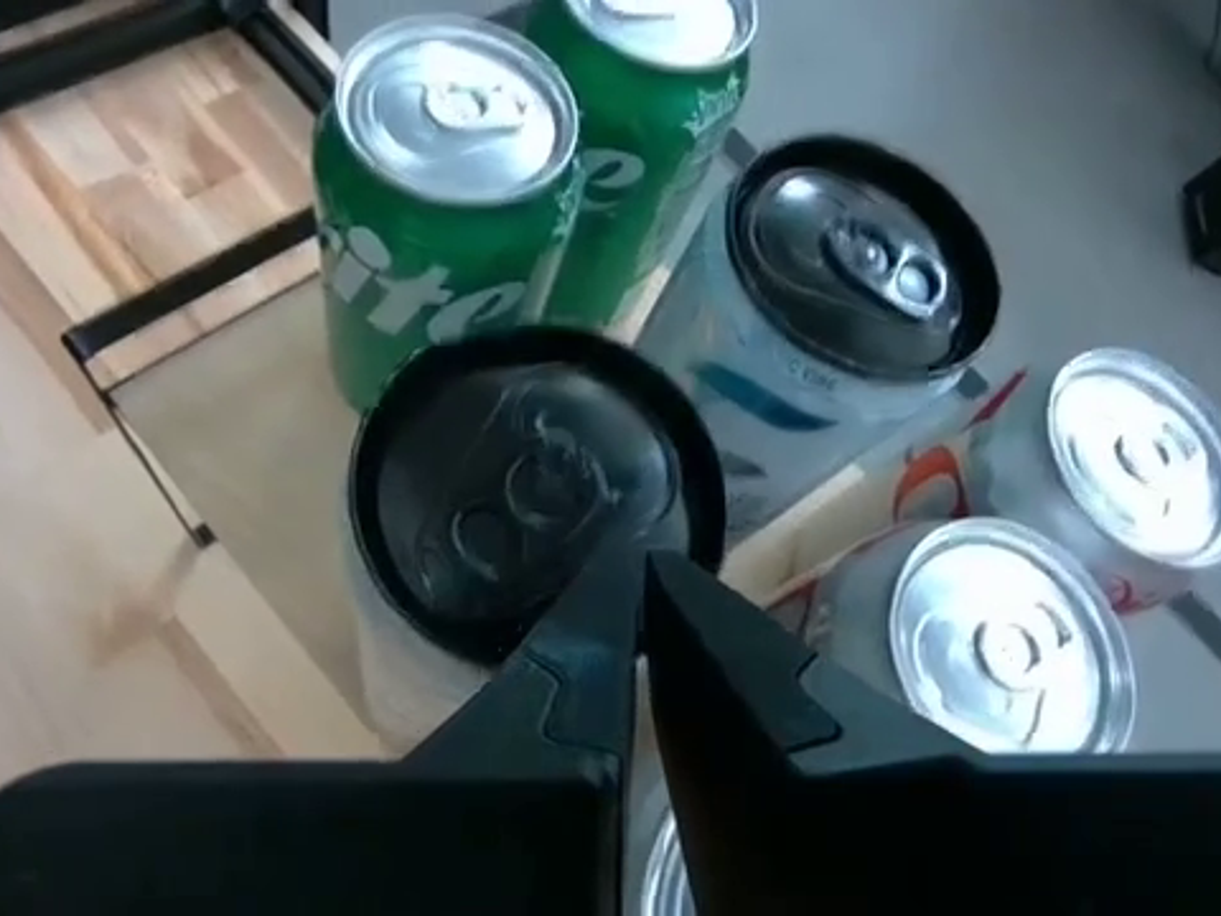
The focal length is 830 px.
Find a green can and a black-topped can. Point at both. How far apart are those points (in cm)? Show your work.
Green can: pixel (443, 151), depth: about 17.7 cm
Black-topped can: pixel (822, 319), depth: about 14.1 cm
Difference in the image plane: about 8.2 cm
Depth difference = 17.7 - 14.1 = 3.6 cm
Straight-line distance = sqrt(difference in the image plane^2 + depth difference^2) = sqrt(8.2^2 + 3.6^2) = 9.0 cm
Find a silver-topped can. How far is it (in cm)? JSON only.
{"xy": [1105, 459], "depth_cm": 18.7}
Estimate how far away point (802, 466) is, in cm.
17.5
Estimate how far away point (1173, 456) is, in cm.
19.2
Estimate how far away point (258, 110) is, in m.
0.496
